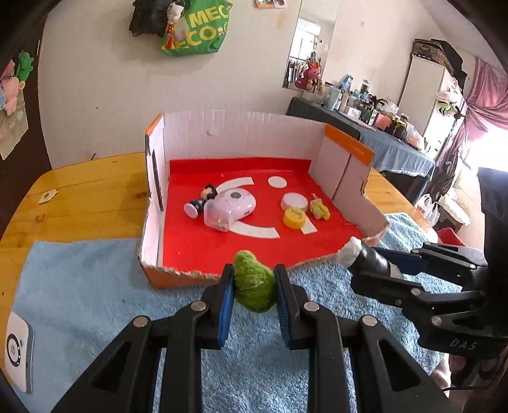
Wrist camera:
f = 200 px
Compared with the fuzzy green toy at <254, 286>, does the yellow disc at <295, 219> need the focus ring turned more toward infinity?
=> Yes.
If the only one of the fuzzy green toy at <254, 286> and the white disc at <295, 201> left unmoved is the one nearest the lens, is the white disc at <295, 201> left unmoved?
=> No.
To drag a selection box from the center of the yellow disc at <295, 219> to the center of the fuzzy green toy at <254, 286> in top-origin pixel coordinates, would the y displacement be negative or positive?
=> Positive.
